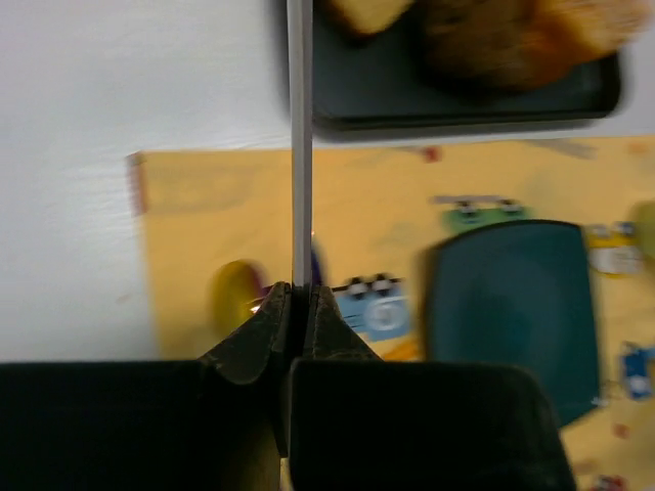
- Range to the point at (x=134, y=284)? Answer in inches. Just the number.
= 9.9
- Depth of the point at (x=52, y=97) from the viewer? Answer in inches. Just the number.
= 9.4
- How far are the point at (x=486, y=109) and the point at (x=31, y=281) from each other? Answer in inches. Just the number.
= 14.4
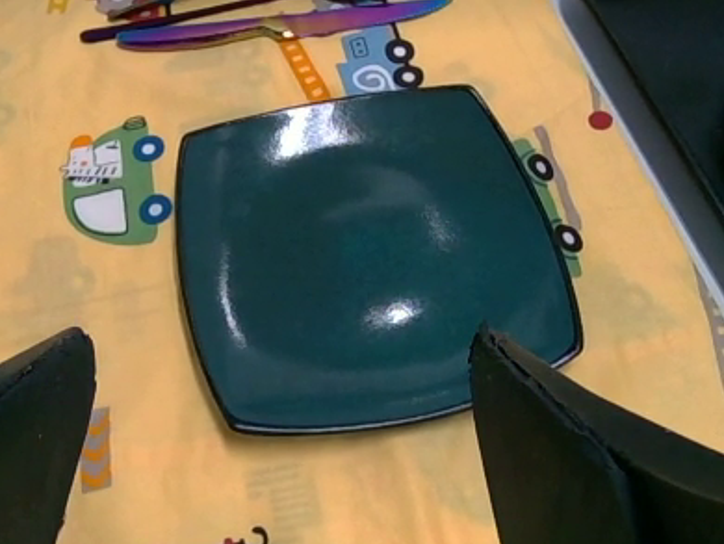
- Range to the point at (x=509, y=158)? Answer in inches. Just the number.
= 15.4
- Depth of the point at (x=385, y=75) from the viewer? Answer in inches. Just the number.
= 17.5
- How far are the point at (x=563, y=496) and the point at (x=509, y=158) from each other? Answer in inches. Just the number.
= 12.0
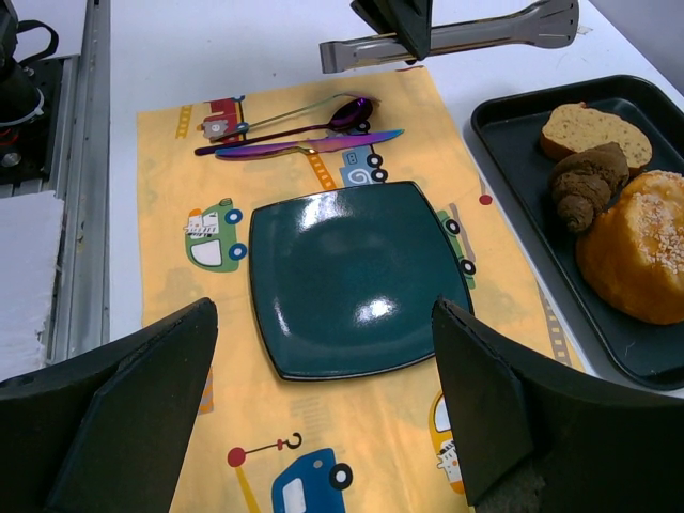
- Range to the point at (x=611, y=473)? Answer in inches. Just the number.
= 2.4
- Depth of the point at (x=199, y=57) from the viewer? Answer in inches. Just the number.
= 22.1
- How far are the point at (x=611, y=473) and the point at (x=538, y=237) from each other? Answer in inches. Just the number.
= 14.8
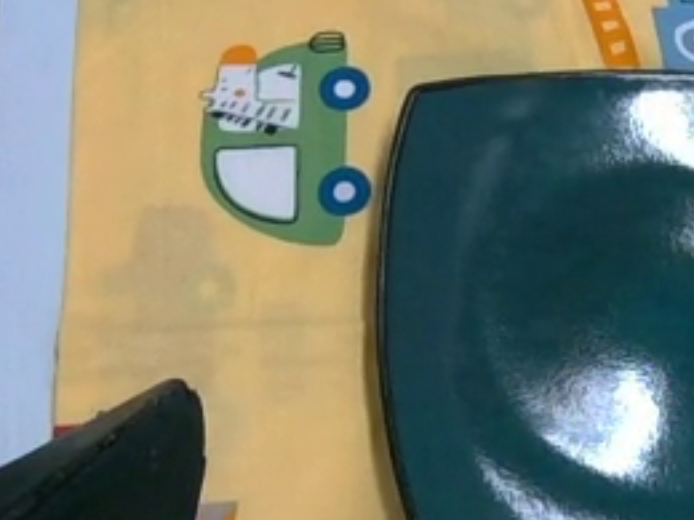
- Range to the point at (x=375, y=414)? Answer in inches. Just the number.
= 13.2
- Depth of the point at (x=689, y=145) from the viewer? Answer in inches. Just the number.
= 13.8
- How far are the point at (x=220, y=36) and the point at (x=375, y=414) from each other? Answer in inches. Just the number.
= 6.2
